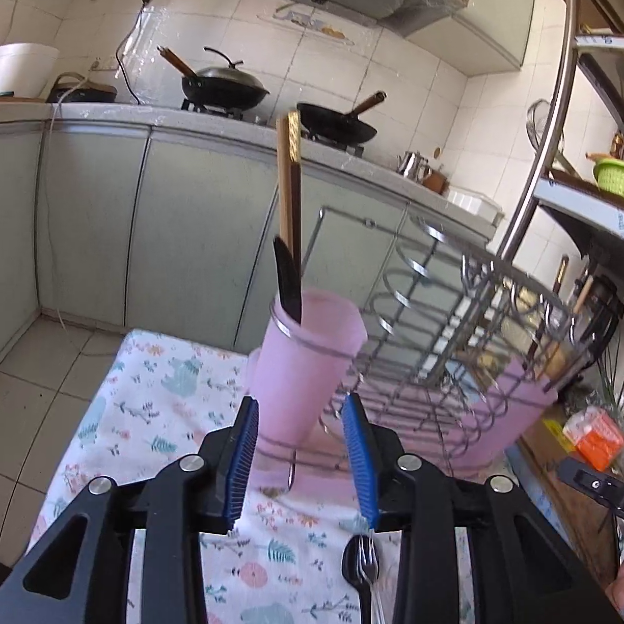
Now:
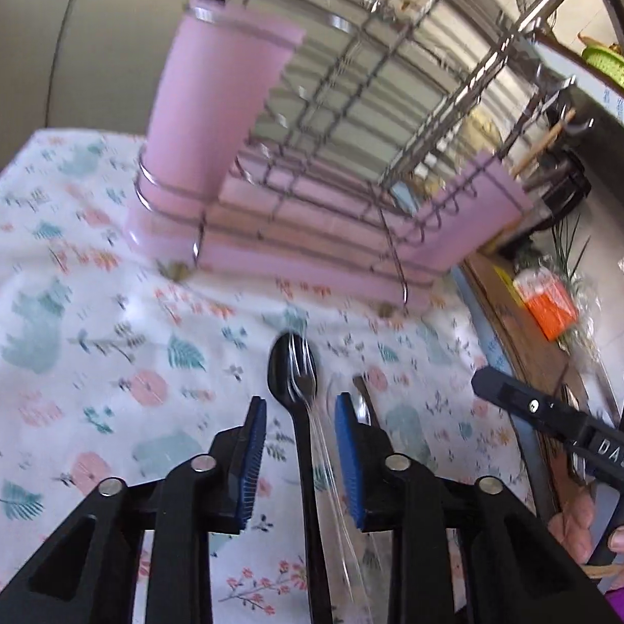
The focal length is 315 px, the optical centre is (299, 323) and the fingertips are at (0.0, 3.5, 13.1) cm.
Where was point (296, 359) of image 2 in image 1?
[363, 553]
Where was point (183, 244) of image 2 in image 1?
[280, 476]
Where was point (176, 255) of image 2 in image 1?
[275, 484]
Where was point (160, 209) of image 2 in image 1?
[262, 451]
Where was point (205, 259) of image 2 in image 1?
[296, 485]
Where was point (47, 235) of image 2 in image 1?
[163, 450]
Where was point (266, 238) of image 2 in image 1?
[342, 469]
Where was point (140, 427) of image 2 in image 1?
[246, 600]
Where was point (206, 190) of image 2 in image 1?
[296, 442]
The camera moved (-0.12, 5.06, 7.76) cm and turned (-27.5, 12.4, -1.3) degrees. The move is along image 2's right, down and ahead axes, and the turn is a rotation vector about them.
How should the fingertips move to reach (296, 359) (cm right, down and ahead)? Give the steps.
Same point in image 1: (363, 553)
Lens distortion: too large to triangulate
Depth ≈ 20.0 cm
Right of the camera = (x - centre x) * depth / focal length = (296 - 299) * 20.0 / 315 = -0.2 cm
Down from the camera = (y - centre y) * depth / focal length = (359 - 323) * 20.0 / 315 = 2.3 cm
From the fingertips = (right, down, depth) - fingertips = (-0.2, 2.3, 20.0) - (0.0, 3.5, 13.1) = (-0.2, -1.2, 6.9) cm
Would closing now pinch that exact spot? no
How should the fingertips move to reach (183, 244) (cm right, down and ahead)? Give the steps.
Same point in image 1: (280, 476)
Lens distortion: too large to triangulate
Depth ≈ 17.4 cm
Right of the camera ≈ -6.9 cm
Down from the camera ≈ -4.7 cm
From the fingertips = (right, down, depth) - fingertips = (-6.9, -4.7, 17.4) - (0.0, 3.5, 13.1) = (-6.9, -8.2, 4.3) cm
Would closing now pinch that exact spot? no
